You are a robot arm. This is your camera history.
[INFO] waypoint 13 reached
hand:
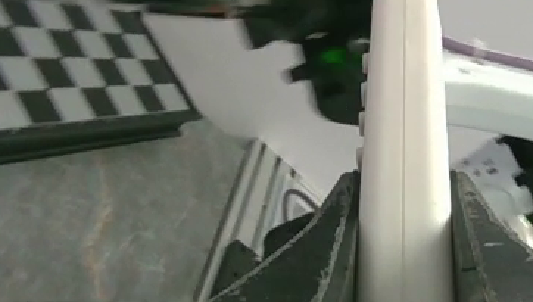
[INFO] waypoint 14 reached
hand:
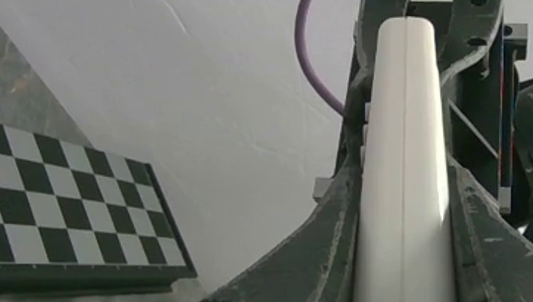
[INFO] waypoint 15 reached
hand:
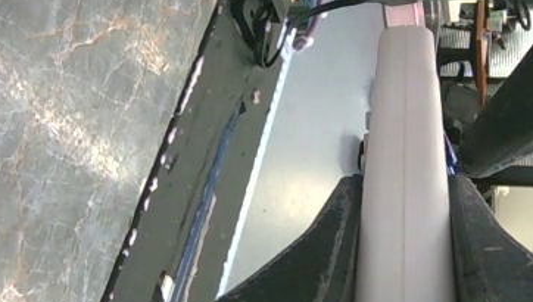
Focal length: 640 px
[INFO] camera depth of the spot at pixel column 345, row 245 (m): 0.103
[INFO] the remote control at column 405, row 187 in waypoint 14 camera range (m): 0.115
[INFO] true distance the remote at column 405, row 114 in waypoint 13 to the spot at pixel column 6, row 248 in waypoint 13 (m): 0.504
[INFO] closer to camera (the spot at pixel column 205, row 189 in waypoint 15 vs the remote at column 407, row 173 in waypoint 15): remote at column 407, row 173 in waypoint 15
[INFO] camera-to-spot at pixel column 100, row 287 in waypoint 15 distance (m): 0.360
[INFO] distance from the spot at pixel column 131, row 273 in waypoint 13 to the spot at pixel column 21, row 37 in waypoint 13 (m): 0.243
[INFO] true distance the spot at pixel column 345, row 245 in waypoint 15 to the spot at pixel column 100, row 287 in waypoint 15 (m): 0.279
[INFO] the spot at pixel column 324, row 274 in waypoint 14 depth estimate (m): 0.088
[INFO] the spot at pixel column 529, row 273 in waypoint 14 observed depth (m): 0.081
